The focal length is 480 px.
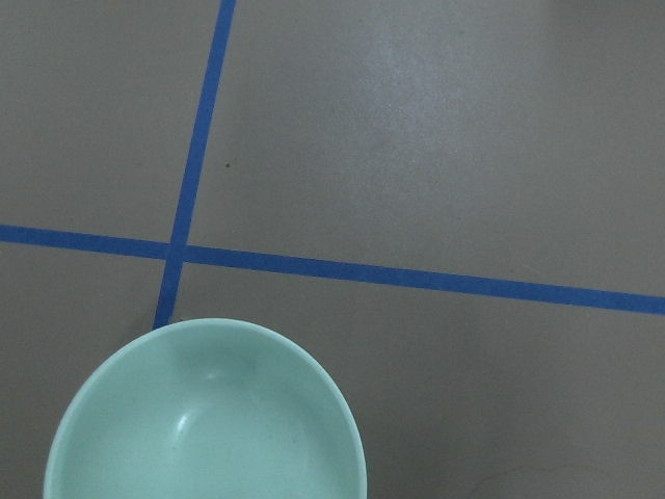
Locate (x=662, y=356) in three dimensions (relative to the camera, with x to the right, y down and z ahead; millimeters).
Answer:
(183, 60, 265)

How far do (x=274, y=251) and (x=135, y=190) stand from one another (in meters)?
0.09

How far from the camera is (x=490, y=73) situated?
0.30 metres

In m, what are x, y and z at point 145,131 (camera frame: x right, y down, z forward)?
(-0.116, -0.072, 0.297)

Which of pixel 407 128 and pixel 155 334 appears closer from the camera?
pixel 155 334

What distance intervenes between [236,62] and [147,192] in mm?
101

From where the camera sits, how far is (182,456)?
246 millimetres

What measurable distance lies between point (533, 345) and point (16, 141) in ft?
1.09

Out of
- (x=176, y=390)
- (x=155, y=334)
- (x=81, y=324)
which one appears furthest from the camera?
(x=81, y=324)

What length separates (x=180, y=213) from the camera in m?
0.29

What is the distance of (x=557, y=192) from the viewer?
0.29 metres

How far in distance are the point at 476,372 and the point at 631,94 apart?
0.658 feet

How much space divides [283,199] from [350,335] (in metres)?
0.09

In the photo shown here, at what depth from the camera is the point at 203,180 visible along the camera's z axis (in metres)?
0.29

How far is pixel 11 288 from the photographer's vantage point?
0.28 meters

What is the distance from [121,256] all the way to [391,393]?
174 mm

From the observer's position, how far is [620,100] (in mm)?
299

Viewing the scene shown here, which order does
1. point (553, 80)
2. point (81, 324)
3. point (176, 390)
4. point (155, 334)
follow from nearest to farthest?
point (155, 334), point (176, 390), point (81, 324), point (553, 80)

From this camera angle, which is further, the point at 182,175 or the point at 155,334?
the point at 182,175

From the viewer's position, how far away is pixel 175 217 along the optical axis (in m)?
0.28

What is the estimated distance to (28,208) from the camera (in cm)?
28.7

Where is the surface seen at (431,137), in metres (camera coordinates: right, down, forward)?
(0.061, -0.068, 0.294)

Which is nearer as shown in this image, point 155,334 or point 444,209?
point 155,334
